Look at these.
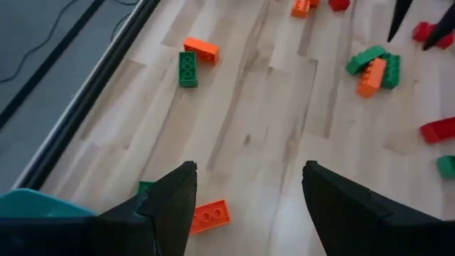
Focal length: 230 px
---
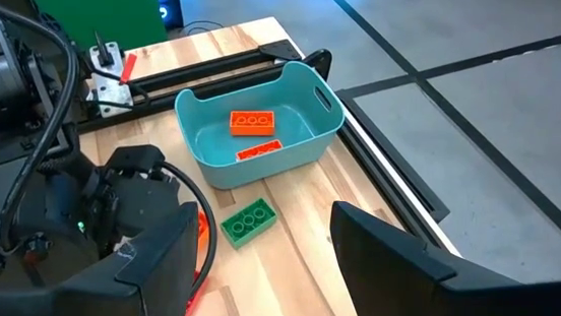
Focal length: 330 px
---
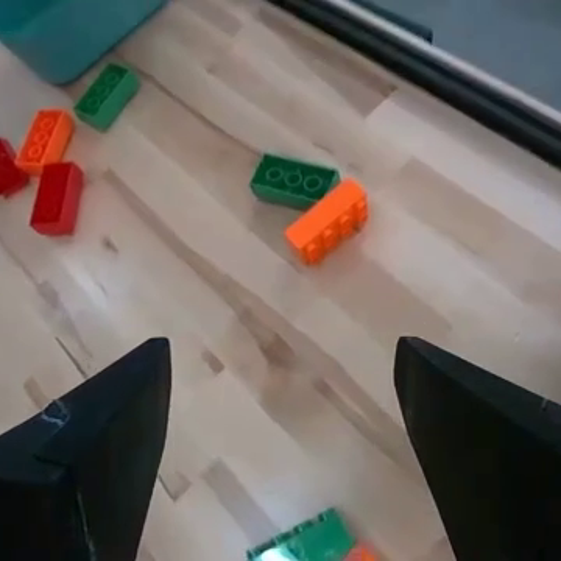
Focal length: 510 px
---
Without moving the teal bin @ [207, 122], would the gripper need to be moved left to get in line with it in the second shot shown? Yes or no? Yes.
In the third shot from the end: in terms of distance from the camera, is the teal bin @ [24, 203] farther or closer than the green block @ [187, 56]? Closer.
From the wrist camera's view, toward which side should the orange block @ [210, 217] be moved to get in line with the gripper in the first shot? Right.
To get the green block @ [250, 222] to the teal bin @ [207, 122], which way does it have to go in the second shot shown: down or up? Up.
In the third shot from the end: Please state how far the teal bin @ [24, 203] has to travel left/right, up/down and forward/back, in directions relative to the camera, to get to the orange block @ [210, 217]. Right by 234 mm, down by 27 mm and forward by 27 mm.
